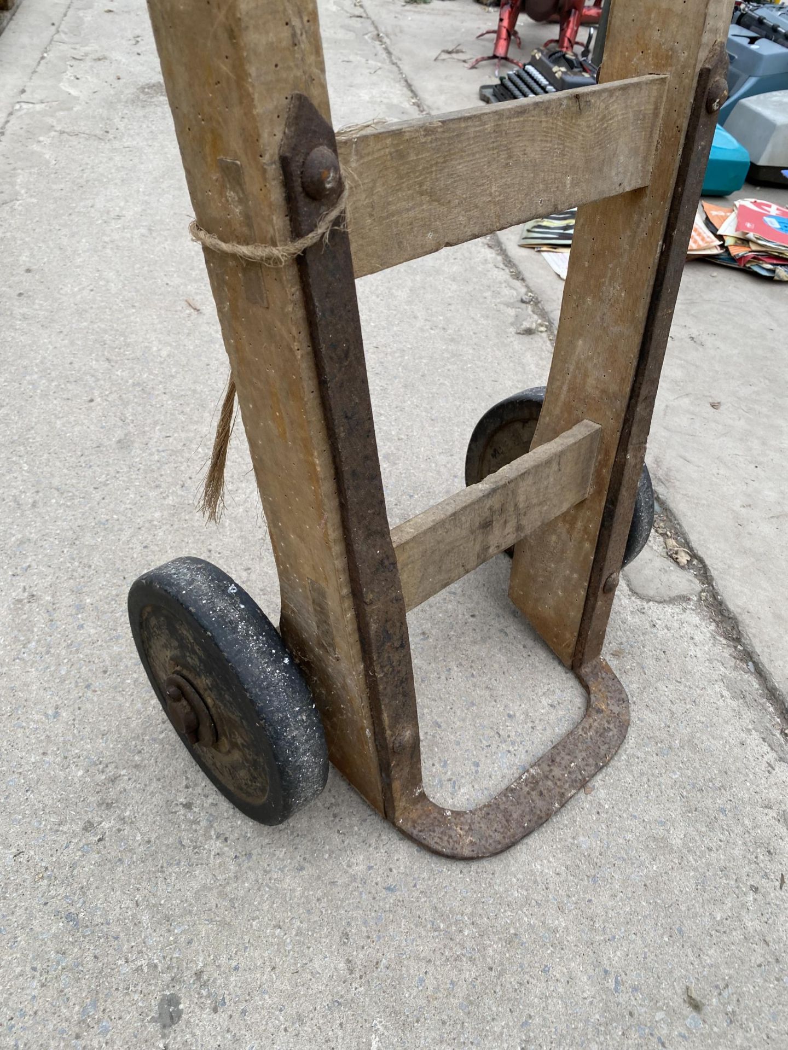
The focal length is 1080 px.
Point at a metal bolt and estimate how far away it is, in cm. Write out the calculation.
Location: (189, 712)
Edge pixels: (169, 675), (209, 746)
Size in the image = √((209 − 169)² + (746 − 675)²) = 81 px
Real size ≈ 6.3 cm
Depth = focal length × real size ÷ size in the image = 1080 × 6.3 ÷ 81 = 84.0 cm
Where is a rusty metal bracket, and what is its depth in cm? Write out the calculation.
Location: (381, 556)
Edge pixels: (296, 94), (501, 845)
Size in the image = √((501 − 296)² + (845 − 94)²) = 778 px
Real size ≈ 53.8 cm
Depth = focal length × real size ÷ size in the image = 1080 × 53.8 ÷ 778 = 74.7 cm
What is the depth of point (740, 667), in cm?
107.8
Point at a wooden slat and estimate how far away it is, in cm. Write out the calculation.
Location: (495, 168)
Edge pixels: (350, 209), (659, 115)
Size in the image = √((659 − 350)² + (209 − 115)²) = 323 px
Real size ≈ 19.8 cm
Depth = focal length × real size ÷ size in the image = 1080 × 19.8 ÷ 323 = 66.2 cm
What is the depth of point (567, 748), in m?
0.97
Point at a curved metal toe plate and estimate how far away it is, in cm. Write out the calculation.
Location: (532, 782)
Edge pixels: (433, 852), (629, 705)
Size in the image = √((629 − 433)² + (852 − 705)²) = 245 px
Real size ≈ 21.2 cm
Depth = focal length × real size ÷ size in the image = 1080 × 21.2 ÷ 245 = 93.5 cm
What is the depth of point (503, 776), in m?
0.96
